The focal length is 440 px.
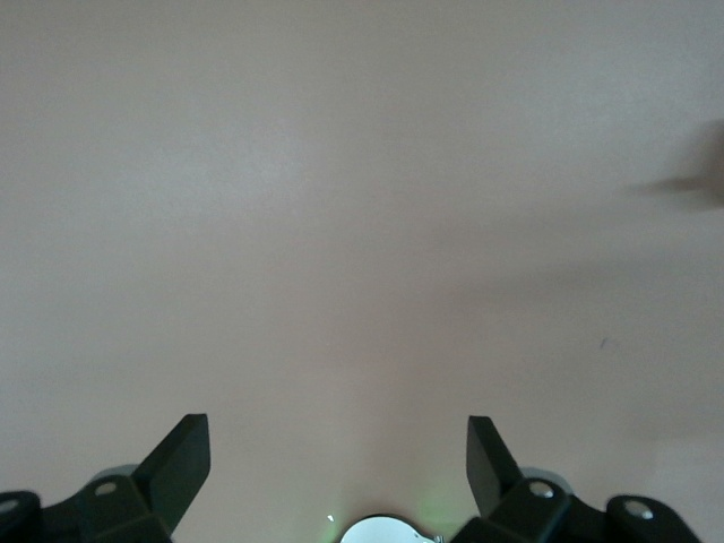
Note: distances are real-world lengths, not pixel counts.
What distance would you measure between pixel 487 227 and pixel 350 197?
20.0cm

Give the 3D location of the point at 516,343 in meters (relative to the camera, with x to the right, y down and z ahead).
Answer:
(0.226, 0.101, 0.657)

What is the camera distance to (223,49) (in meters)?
0.592

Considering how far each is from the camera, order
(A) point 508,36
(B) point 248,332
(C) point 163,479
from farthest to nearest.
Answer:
(B) point 248,332
(A) point 508,36
(C) point 163,479

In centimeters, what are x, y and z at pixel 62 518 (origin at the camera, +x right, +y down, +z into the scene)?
(-7.2, 5.8, 10.4)

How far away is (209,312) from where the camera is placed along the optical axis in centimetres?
66.7

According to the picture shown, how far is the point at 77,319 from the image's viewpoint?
0.678m

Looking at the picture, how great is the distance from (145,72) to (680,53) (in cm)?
71.8

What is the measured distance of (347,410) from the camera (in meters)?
0.690

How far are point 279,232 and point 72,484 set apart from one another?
1.863 feet

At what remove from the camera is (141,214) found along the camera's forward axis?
64.1 cm

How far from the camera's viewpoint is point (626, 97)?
1.914 ft

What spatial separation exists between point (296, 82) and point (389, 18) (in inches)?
5.83

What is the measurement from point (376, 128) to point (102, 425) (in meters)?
0.643

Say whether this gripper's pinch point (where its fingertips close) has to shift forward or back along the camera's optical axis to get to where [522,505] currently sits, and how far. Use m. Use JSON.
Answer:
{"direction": "back", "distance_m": 0.061}

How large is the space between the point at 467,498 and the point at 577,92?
63.5 cm

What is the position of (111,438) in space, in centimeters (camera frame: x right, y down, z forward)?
(-42.0, 26.7, 71.7)

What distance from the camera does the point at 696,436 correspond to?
67.5 cm

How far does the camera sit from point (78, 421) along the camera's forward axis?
713 millimetres

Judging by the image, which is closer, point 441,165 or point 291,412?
point 441,165

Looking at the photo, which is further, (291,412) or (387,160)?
(291,412)

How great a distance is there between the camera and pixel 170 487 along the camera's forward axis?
12.4cm

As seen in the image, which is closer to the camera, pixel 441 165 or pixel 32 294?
pixel 441 165

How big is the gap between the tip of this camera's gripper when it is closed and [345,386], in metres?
0.529

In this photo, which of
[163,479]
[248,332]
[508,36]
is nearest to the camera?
[163,479]

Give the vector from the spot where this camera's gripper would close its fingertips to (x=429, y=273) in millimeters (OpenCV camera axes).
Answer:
(103, -67, 477)

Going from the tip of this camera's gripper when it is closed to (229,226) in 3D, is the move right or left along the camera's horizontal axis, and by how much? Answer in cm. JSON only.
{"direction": "left", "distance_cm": 18.9}
